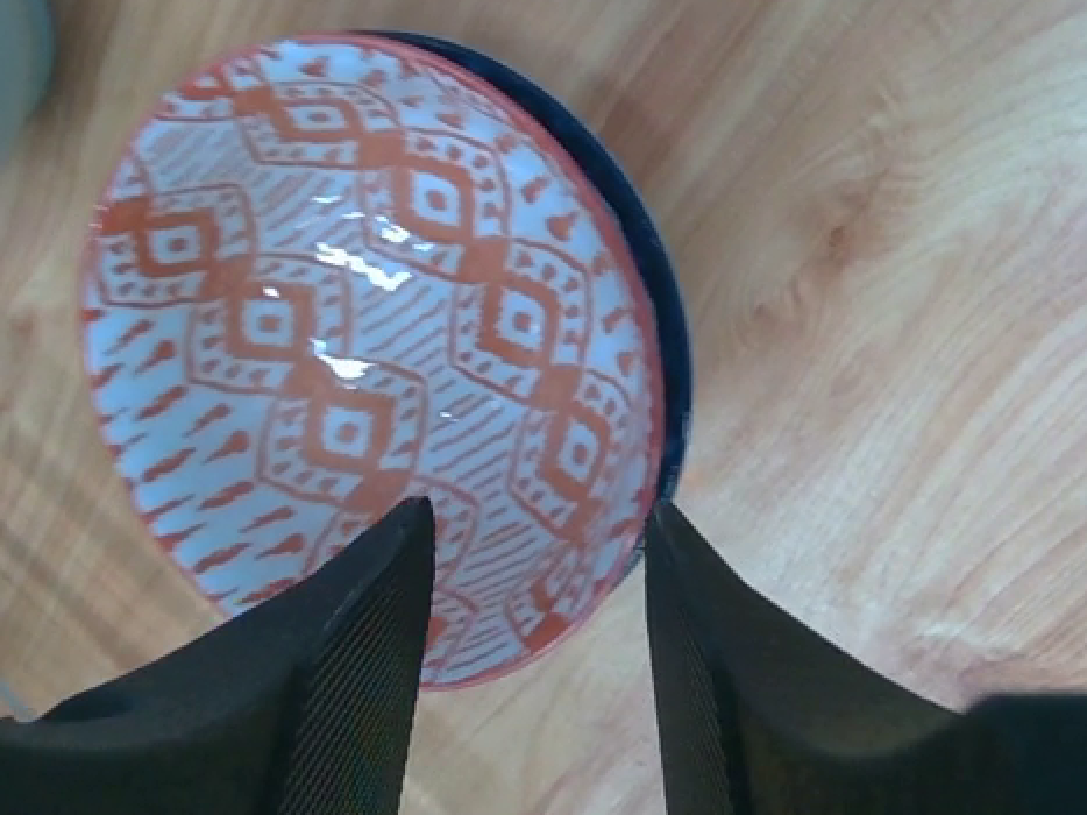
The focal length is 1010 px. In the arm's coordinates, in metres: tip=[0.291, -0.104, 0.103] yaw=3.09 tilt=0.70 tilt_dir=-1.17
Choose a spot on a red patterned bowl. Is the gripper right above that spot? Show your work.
Red patterned bowl: at (378, 341)
Spot straight below the gripper: (617, 447)
Gap right in the image ~ -0.054 m
Gap up in the image ~ 0.014 m
Image right, in the arm's axes = (cos(yaw), sin(yaw)) = (cos(3.09), sin(3.09)) = (-0.999, 0.052)
Image up, in the arm's axes = (-sin(yaw), cos(yaw)) = (-0.052, -0.999)
Move = gap right * image right + gap up * image up = -0.054 * (-0.999, 0.052) + 0.014 * (-0.052, -0.999) = (0.053, -0.017) m
New position = tip + move = (0.291, -0.104) + (0.053, -0.017) = (0.344, -0.121) m
Length of the move = sqrt(0.053**2 + (-0.017)**2) = 0.056 m
Lined up (within 0.02 m)? 0.056 >= 0.02, so no
